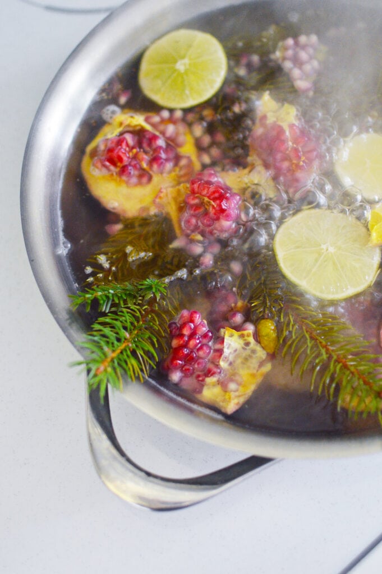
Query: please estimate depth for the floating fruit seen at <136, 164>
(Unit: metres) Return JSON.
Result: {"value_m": 0.425}
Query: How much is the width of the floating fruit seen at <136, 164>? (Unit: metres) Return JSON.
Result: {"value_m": 0.061}
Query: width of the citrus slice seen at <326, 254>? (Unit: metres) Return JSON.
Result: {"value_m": 0.055}
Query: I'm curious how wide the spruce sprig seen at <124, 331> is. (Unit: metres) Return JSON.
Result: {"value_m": 0.048}
